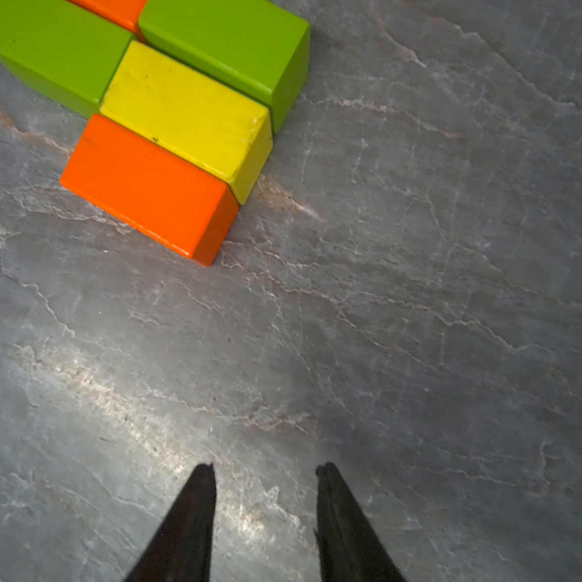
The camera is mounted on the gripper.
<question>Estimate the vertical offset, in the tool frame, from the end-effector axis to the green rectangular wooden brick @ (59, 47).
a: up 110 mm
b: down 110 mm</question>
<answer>a</answer>
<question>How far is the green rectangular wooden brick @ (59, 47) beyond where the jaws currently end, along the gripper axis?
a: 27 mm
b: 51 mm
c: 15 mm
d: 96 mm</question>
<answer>d</answer>
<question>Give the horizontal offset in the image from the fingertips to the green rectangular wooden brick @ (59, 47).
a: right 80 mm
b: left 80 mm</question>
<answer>b</answer>
